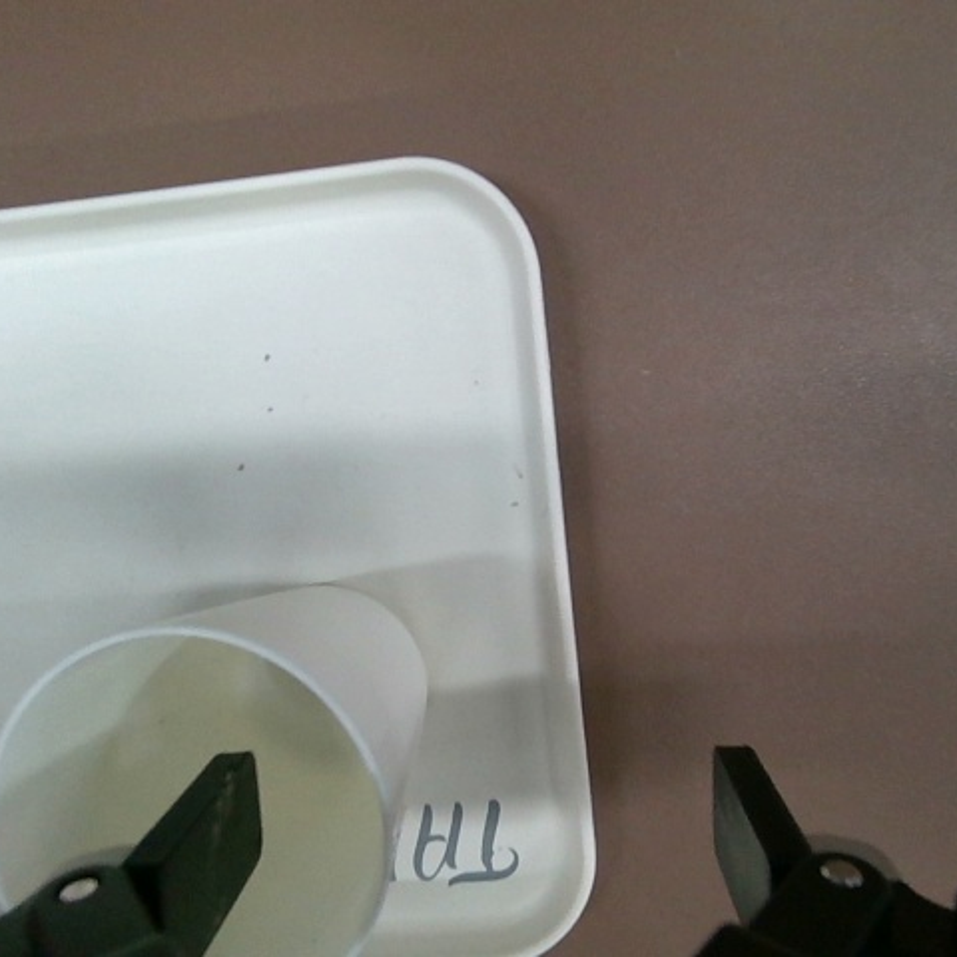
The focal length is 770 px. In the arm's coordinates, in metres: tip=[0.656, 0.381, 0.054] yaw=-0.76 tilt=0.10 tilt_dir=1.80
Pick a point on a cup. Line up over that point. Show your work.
Cup: at (304, 678)
Where the gripper would land: (513, 681)
Offset right in the image ≈ -0.030 m
Offset up in the image ≈ 0.026 m
Image right, in the arm's axes = (cos(yaw), sin(yaw)) = (cos(-0.76), sin(-0.76)) = (0.725, -0.689)
Image up, in the arm's axes = (-sin(yaw), cos(yaw)) = (0.689, 0.725)
Move = offset right * image right + offset up * image up = -0.030 * (0.725, -0.689) + 0.026 * (0.689, 0.725) = (-0.004, 0.040) m
Target = tip + move = (0.656, 0.381) + (-0.004, 0.040) = (0.652, 0.421) m
Distance to move = sqrt((-0.004)^2 + 0.040^2) = 0.040 m
Lined up already (within 0.02 m)? 0.040 >= 0.02, so no
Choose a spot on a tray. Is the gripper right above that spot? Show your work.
Tray: at (194, 397)
Where the gripper would land: (513, 681)
Offset right in the image ≈ -0.088 m
Offset up in the image ≈ 0.081 m
Image right, in the arm's axes = (cos(yaw), sin(yaw)) = (cos(-0.76), sin(-0.76)) = (0.725, -0.689)
Image up, in the arm's axes = (-sin(yaw), cos(yaw)) = (0.689, 0.725)
Move = offset right * image right + offset up * image up = -0.088 * (0.725, -0.689) + 0.081 * (0.689, 0.725) = (-0.008, 0.119) m
Target = tip + move = (0.656, 0.381) + (-0.008, 0.119) = (0.648, 0.500) m
Distance to move = sqrt((-0.008)^2 + 0.119^2) = 0.119 m
Lined up (within 0.02 m)? 0.119 >= 0.02, so no
